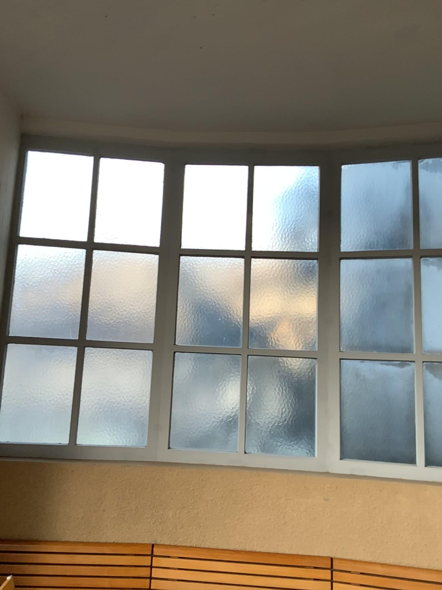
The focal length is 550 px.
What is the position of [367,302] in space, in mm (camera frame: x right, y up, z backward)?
(991, -52, -3717)

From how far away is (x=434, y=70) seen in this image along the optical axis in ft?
9.96

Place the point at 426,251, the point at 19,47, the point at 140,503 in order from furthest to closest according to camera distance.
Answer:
the point at 426,251 > the point at 140,503 > the point at 19,47

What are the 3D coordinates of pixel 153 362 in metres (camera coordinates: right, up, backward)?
(-0.47, -0.46, -3.79)

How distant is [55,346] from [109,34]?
2011mm

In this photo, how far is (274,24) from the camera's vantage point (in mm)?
2705

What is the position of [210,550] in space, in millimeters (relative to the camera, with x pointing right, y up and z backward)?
(-66, -1558, -3348)

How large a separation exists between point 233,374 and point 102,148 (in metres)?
1.88

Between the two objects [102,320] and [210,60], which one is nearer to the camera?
[210,60]

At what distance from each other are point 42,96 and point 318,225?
79.8 inches

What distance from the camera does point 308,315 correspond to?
3.79 metres

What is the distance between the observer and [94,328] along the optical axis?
12.4ft

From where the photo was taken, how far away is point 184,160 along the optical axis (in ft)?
13.1

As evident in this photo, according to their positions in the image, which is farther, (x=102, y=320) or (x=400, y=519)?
(x=102, y=320)

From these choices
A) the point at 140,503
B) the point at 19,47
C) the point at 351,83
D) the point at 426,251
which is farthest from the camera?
the point at 426,251

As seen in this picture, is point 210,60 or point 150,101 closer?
point 210,60

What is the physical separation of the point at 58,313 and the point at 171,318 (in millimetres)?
786

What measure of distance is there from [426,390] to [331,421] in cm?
63

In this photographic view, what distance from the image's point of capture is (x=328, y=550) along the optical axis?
3.31 meters

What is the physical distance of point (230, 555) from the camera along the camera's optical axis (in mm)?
3292

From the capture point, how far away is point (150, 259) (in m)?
3.92

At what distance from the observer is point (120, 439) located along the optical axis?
144 inches

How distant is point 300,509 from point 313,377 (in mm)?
834
